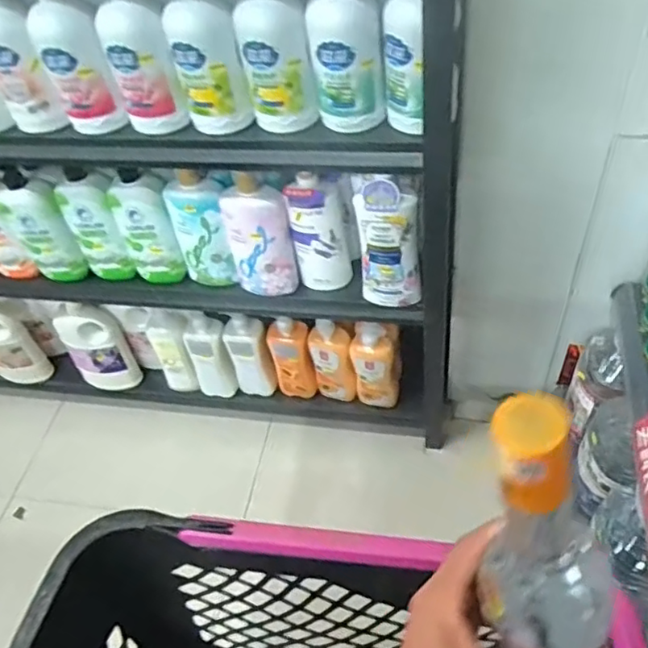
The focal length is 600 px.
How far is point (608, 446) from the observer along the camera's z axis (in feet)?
3.484

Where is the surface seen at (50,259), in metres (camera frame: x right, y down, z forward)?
(-0.515, -0.123, 1.178)

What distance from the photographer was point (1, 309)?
1433 millimetres

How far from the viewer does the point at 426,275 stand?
102.9cm

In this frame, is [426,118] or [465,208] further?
[465,208]

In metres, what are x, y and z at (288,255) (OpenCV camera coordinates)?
(-0.063, -0.124, 1.093)

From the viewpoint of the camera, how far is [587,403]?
1.156 m

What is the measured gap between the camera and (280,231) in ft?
3.434

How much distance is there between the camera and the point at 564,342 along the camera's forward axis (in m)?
1.288

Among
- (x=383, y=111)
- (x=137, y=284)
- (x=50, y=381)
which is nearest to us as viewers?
(x=383, y=111)

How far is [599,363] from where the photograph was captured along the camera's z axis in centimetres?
110.9

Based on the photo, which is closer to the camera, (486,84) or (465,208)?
(486,84)

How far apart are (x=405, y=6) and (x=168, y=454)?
1314 mm

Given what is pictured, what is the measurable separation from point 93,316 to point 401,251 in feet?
2.600

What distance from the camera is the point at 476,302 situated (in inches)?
49.92

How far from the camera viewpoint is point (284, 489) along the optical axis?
1.483 meters

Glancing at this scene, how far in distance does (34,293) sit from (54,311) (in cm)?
6.8

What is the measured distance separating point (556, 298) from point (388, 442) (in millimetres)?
530

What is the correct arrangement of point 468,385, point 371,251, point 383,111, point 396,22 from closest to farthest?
1. point 396,22
2. point 383,111
3. point 371,251
4. point 468,385

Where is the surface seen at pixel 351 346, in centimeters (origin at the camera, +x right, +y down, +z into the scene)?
(5.9, 4.9, 127.9)

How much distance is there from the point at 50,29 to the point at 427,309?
2.339 ft

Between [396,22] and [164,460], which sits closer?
[396,22]

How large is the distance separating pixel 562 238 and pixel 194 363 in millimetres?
828
